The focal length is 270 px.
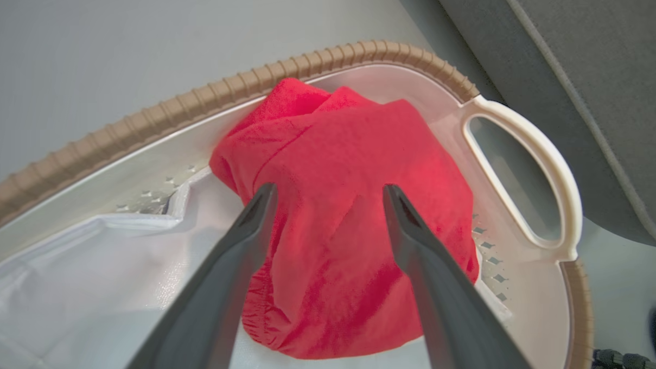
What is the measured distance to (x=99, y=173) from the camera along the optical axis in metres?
0.096

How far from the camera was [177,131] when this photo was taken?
0.109 metres

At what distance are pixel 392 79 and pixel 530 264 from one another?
158 millimetres

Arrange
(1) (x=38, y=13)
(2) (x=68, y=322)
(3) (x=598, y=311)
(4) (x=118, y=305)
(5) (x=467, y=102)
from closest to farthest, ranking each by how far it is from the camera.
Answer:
(2) (x=68, y=322) < (4) (x=118, y=305) < (5) (x=467, y=102) < (1) (x=38, y=13) < (3) (x=598, y=311)

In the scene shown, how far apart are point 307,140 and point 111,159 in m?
0.079

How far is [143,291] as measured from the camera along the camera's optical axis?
0.494ft

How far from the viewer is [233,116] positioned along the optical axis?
122 millimetres

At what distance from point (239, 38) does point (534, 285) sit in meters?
0.347

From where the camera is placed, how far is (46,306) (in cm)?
10.4

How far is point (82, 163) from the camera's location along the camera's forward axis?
3.62 inches

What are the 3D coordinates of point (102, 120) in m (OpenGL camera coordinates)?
(-0.200, 0.057, -0.225)

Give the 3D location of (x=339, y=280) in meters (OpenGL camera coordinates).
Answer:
(0.006, -0.051, -0.143)

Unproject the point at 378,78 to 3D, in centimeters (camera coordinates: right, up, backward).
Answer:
(3.0, 6.2, -15.4)

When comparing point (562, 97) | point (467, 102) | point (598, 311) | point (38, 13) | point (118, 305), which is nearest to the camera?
point (118, 305)

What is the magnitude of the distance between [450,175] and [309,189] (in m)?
0.092

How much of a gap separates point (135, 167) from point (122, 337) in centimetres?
10.6

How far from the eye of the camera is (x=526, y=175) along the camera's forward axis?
1.290 feet

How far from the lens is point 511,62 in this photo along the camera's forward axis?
1.015 ft

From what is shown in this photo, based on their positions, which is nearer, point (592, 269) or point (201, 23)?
point (201, 23)

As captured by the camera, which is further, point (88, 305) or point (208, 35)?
point (208, 35)

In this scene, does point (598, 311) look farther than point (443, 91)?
Yes

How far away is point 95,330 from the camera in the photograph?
0.129 m

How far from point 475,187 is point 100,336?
24.4cm
